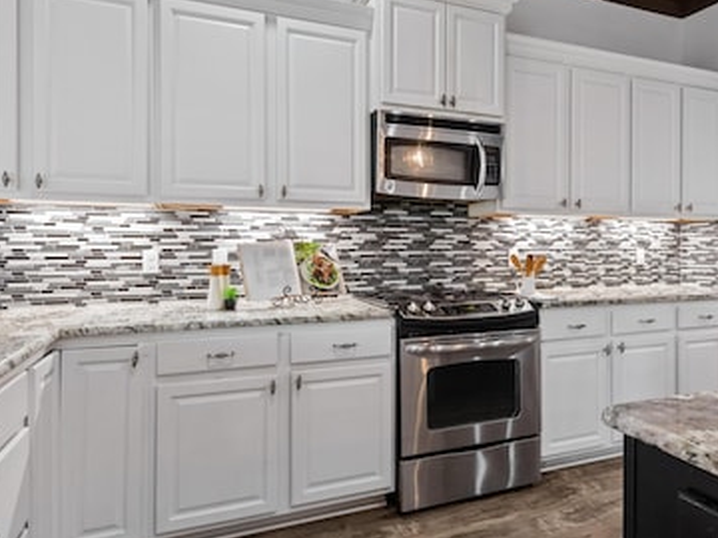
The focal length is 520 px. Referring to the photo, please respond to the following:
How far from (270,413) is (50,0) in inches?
76.4

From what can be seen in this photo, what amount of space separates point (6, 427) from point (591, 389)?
2.66 meters

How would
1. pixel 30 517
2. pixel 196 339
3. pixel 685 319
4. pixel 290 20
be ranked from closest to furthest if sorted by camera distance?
1. pixel 30 517
2. pixel 196 339
3. pixel 290 20
4. pixel 685 319

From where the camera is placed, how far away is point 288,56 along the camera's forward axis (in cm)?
247

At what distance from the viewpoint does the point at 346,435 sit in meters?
2.33

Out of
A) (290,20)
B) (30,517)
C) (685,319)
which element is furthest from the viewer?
(685,319)

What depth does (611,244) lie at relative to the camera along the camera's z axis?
3606mm

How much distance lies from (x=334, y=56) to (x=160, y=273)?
1388 millimetres

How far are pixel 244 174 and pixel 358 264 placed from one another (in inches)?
34.0

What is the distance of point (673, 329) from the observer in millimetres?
3066

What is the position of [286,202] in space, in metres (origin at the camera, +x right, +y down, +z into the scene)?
(-0.35, -0.33, 2.51)

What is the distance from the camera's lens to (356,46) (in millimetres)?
2593

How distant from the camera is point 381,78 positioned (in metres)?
2.58

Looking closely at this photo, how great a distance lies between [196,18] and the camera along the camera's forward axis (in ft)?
7.60

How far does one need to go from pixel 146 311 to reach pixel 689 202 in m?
3.48

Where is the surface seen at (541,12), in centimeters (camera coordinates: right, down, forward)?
(127, -179, 347)

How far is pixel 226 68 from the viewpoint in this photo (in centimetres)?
237

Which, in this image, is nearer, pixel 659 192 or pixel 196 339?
pixel 196 339

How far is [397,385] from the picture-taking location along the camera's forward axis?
7.87ft

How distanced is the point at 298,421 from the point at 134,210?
1288 mm

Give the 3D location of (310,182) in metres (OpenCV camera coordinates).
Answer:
(-0.24, -0.44, 2.55)

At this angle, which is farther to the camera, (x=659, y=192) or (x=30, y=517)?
(x=659, y=192)
